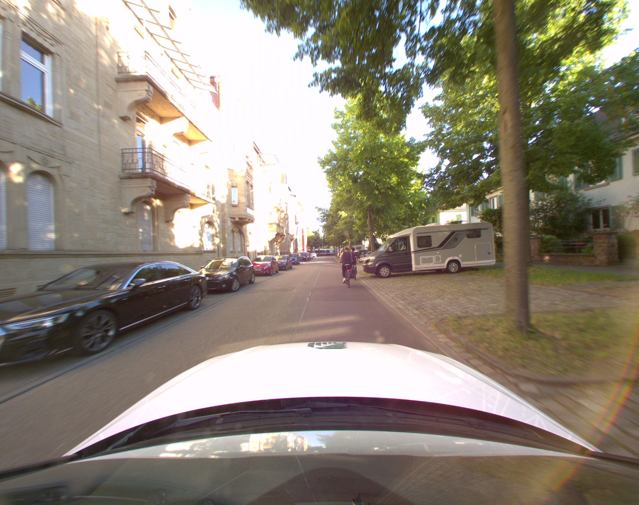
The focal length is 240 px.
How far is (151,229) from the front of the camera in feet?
34.4

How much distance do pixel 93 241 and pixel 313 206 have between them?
2228 cm

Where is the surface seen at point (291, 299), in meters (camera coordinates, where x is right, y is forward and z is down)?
(-1.10, 7.98, 1.58)

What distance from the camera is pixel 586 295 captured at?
618cm

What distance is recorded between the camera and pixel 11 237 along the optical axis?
19.1 ft

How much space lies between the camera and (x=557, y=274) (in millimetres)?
8493

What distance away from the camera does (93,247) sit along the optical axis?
7.64 m

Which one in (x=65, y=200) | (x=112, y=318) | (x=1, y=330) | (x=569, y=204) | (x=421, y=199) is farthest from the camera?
(x=421, y=199)

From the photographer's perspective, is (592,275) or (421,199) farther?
(421,199)

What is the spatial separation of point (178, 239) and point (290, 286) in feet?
21.4

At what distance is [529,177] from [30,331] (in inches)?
478

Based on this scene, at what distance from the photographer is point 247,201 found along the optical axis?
19218mm

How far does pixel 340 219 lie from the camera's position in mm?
29516

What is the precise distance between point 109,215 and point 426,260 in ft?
45.0

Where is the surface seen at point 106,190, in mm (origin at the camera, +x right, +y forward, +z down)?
(-7440, 8173, -2030)

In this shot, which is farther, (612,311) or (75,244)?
(75,244)

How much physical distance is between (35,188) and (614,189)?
986 inches

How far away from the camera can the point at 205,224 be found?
1567 centimetres

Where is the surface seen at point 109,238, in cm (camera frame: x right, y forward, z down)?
(-737, 821, -44)

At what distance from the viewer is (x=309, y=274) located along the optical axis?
691 inches

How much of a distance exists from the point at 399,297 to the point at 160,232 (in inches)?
414

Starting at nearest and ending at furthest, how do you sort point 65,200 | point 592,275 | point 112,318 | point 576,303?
point 112,318, point 576,303, point 65,200, point 592,275

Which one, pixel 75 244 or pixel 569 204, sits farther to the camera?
pixel 569 204
